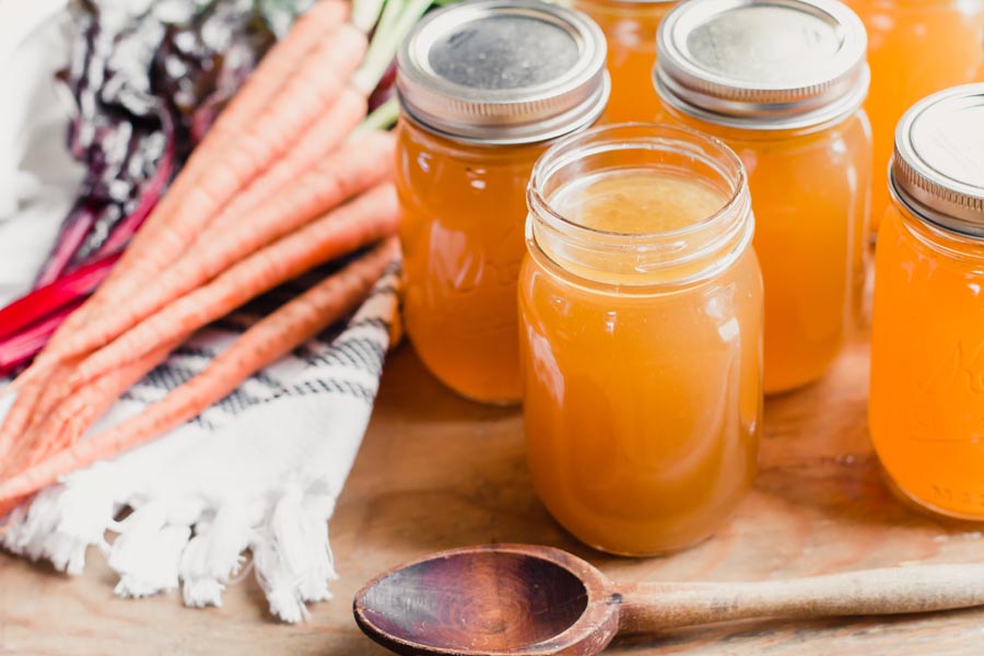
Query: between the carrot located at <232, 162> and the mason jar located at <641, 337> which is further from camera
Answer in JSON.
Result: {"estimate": "carrot"}
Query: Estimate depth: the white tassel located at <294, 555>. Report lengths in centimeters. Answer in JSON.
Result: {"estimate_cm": 64.6}
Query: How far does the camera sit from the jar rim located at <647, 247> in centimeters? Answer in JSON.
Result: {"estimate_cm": 58.5}
